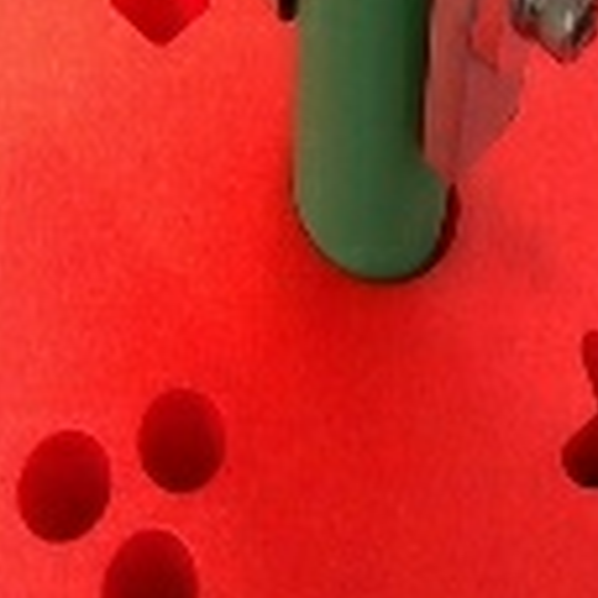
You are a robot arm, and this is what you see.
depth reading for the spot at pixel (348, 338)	16 cm
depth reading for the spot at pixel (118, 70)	18 cm
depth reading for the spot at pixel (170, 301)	16 cm
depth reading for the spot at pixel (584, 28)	11 cm
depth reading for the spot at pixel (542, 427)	15 cm
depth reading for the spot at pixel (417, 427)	15 cm
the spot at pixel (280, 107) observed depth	18 cm
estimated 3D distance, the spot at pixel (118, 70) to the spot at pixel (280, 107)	4 cm
